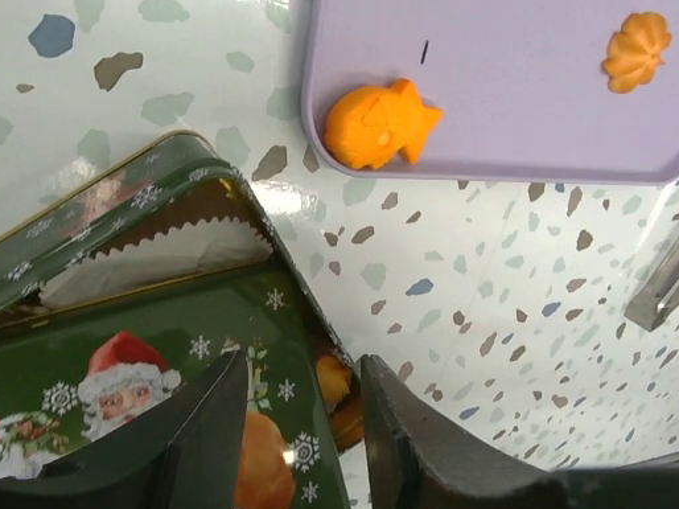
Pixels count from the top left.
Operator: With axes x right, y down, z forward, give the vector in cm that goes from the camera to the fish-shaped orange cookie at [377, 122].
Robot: 2.0, -6.7, 22.2
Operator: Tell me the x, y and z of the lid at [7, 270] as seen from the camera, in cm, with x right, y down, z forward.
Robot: -10.8, -0.3, 17.1
